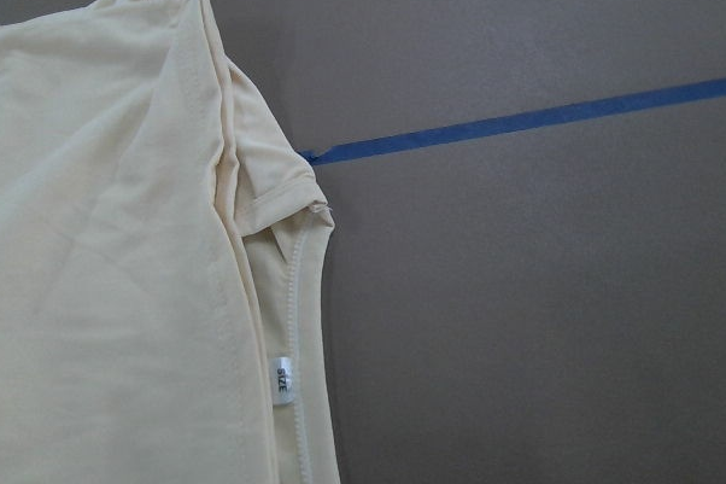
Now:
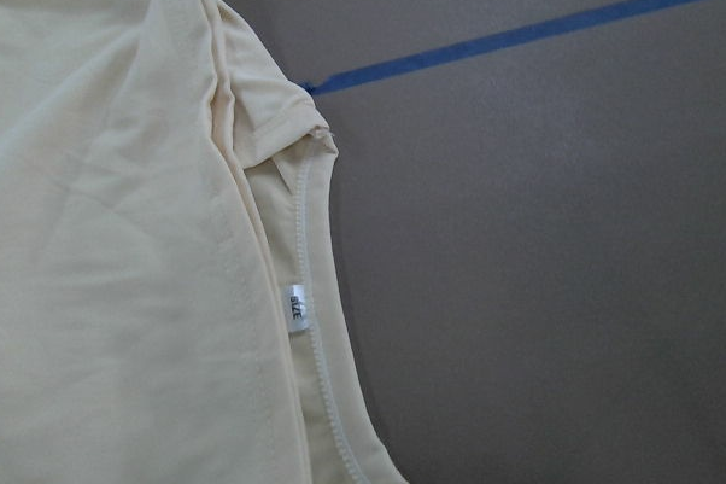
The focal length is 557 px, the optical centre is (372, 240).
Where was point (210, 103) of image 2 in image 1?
[215, 167]
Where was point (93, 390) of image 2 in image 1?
[83, 447]
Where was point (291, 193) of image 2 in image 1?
[286, 263]
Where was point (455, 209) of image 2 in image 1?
[442, 293]
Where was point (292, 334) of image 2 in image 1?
[276, 407]
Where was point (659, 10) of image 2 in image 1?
[653, 108]
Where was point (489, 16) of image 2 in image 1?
[489, 100]
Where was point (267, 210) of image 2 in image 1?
[261, 279]
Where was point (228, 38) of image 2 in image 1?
[237, 102]
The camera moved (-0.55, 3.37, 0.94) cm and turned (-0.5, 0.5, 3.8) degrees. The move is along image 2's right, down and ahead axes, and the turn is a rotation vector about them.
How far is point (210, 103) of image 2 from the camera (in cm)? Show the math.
Same point in image 1: (215, 167)
Lens distortion: small
Without the rotation = (215, 167) rotated by (0.5, -0.5, -3.8) degrees = (205, 173)
Shift in y = 173 − 103 = 70 px
Pixels from centre = 173 − 240 = -67 px
Depth = (focal length × move down − pixels from centre × move ahead) / shift = (557 × 3.37 − (-67) × 0.94) / 70 = (1877.09 − (-62.98)) / 70 = 1940.07 / 70 = 27.7 cm
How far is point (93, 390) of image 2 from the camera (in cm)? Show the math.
Same point in image 1: (83, 447)
Lens distortion: small
Without the rotation = (83, 447) rotated by (0.5, -0.5, -3.8) degrees = (92, 461)
Shift in y = 461 − 390 = 71 px
Pixels from centre = 461 − 240 = 221 px
Depth = (focal length × move down − pixels from centre × move ahead) / shift = (557 × 3.37 − 221 × 0.94) / 71 = (1877.09 − 207.74) / 71 = 1669.35 / 71 = 23.5 cm
